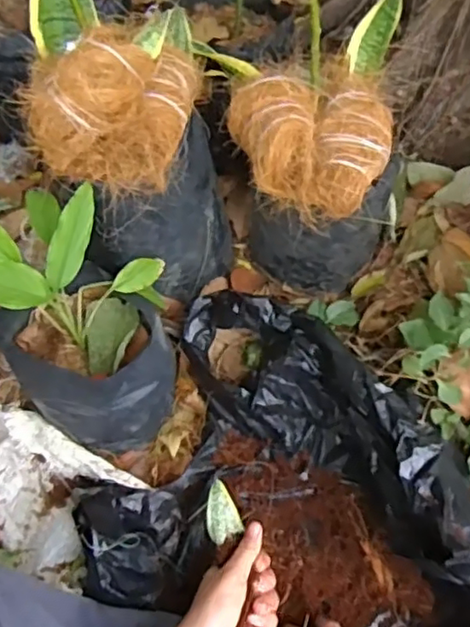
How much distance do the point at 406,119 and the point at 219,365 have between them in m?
0.41

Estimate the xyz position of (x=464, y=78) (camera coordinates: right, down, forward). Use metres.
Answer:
(0.292, -0.300, 0.795)

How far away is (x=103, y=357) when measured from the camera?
0.68m

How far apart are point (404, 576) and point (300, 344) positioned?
250mm

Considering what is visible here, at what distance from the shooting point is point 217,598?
53.0 centimetres

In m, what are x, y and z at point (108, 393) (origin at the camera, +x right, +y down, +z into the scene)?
(-0.124, 0.078, 0.625)

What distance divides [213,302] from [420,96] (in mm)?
390

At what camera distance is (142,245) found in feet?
2.27

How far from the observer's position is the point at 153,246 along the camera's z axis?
2.285ft

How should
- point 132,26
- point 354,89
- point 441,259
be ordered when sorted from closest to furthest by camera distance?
point 132,26
point 354,89
point 441,259

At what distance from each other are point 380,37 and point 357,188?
0.710ft

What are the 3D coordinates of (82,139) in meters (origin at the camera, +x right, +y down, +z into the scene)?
(-0.146, -0.168, 0.599)

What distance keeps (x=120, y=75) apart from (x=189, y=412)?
37.3 centimetres

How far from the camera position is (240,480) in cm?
68.4

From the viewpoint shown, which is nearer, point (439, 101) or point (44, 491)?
point (44, 491)

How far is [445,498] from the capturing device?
56.0cm

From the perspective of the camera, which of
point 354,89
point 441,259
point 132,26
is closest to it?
point 132,26

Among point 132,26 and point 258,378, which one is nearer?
point 132,26

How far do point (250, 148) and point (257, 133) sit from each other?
1.6 centimetres

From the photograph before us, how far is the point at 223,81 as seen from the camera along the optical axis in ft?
2.30

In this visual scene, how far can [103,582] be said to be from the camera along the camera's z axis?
58.9 cm

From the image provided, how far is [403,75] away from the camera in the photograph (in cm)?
83.1

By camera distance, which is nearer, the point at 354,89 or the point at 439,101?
the point at 354,89
